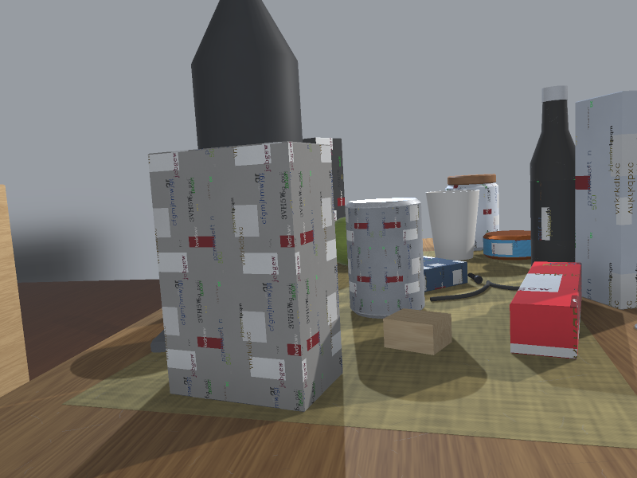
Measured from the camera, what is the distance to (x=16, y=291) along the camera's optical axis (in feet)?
5.760

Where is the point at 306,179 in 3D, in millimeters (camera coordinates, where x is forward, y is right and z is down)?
(314, -7, -35)

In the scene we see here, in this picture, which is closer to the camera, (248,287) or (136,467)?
(136,467)

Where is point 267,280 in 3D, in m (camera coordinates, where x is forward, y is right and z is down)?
(0.308, -0.030, 0.024)

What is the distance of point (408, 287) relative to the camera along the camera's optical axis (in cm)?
49.6

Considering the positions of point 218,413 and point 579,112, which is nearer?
point 218,413

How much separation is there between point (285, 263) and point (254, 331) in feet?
0.156

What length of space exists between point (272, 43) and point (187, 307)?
21.5 centimetres

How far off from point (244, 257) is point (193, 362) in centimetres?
8.0

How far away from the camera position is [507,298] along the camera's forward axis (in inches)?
21.70

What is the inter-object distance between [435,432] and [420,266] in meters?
0.243

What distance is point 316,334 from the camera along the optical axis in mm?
326

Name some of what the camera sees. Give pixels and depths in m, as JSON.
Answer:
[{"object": "box", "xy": [547, 311], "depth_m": 0.373}, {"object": "block", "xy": [417, 331], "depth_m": 0.399}, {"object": "bottle", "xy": [553, 183], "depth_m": 0.658}, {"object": "can", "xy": [507, 244], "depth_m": 0.769}]

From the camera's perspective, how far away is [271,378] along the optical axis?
0.316 metres

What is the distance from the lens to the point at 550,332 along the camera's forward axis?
0.374 m

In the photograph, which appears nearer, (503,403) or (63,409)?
(503,403)

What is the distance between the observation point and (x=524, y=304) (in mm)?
380

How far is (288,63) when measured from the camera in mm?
419
